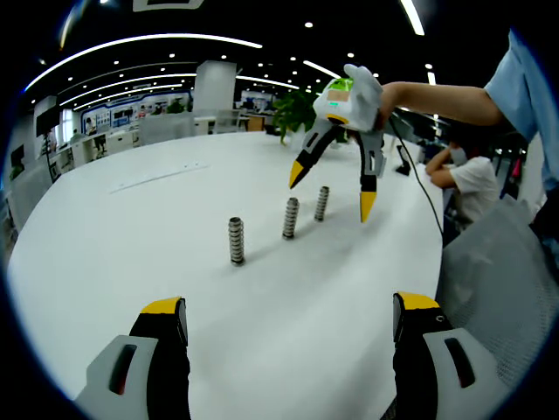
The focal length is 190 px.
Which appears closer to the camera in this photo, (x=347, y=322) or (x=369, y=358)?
(x=369, y=358)

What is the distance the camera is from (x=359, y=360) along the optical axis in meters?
0.115

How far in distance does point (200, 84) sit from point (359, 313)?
19.182ft

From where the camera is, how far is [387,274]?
0.693 ft

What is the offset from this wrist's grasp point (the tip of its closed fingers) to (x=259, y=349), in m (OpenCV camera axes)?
(-0.026, 0.055, 0.007)

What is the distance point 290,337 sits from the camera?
0.136m

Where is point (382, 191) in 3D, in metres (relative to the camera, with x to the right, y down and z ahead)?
(0.270, -0.061, 0.477)

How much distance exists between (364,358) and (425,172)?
127.0 cm

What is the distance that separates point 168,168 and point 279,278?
0.466 metres

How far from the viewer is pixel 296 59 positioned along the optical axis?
13.186 ft

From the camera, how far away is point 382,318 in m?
0.153

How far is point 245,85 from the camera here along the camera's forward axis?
515.6 cm

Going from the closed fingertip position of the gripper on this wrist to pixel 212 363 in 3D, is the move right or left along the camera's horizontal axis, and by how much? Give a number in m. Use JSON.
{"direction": "left", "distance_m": 0.063}

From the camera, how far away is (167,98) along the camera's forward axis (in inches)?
169.72

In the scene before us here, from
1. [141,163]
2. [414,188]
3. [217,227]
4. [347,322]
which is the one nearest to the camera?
[347,322]

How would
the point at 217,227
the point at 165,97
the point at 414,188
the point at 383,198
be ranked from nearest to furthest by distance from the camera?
the point at 217,227
the point at 383,198
the point at 414,188
the point at 165,97

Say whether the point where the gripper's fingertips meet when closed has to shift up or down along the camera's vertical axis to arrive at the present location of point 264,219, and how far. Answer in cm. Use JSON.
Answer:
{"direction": "up", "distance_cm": 4.8}

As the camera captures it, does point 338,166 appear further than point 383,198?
Yes

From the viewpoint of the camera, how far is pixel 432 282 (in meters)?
0.196

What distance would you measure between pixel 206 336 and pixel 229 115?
3.234 meters

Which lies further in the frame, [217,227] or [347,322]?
[217,227]

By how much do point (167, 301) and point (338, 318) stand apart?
15.0 cm

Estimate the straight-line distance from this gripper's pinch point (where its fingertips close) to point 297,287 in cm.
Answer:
7.4

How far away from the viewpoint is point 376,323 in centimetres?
14.9

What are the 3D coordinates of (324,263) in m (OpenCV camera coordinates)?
(0.046, 0.063, 0.221)

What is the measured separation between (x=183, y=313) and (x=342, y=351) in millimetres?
132

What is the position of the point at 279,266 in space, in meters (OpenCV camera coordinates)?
(-0.010, 0.063, 0.210)
